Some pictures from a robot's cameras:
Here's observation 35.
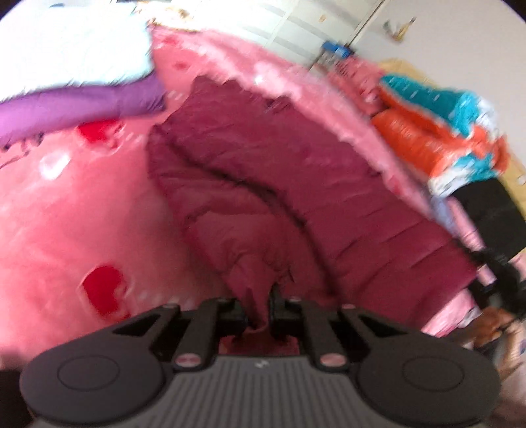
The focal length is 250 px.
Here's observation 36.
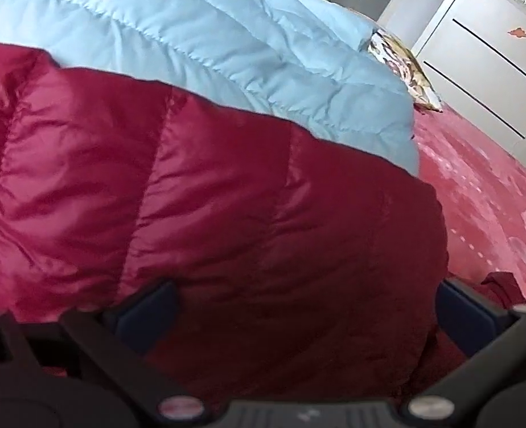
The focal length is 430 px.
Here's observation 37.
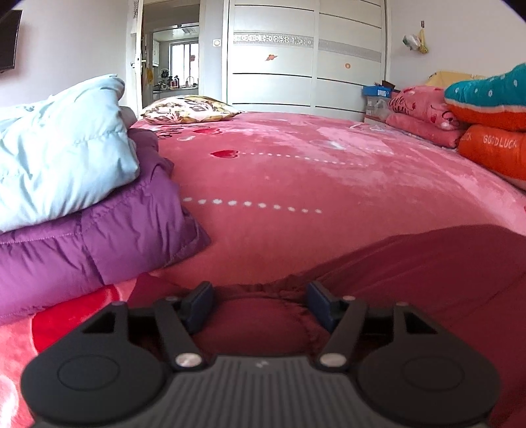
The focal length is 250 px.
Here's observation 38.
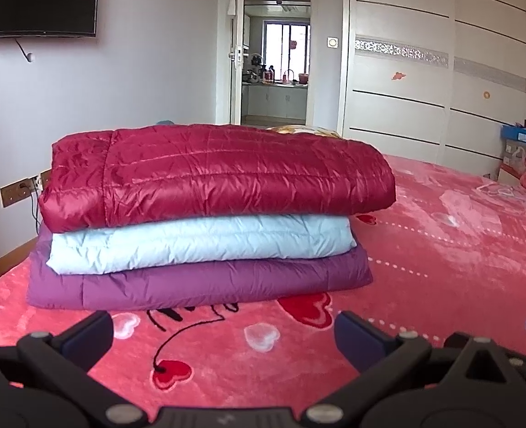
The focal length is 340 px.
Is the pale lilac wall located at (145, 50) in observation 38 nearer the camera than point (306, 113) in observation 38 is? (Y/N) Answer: Y.
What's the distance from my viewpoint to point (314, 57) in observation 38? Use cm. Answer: The depth of point (314, 57) in observation 38 is 282.4 centimeters.
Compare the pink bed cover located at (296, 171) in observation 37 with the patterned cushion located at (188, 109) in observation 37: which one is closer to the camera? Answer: Of the pink bed cover located at (296, 171) in observation 37 and the patterned cushion located at (188, 109) in observation 37, the camera is closer to the pink bed cover.
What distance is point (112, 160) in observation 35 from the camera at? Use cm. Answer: Relative to the camera, point (112, 160) in observation 35 sits at a depth of 26.1 centimeters.
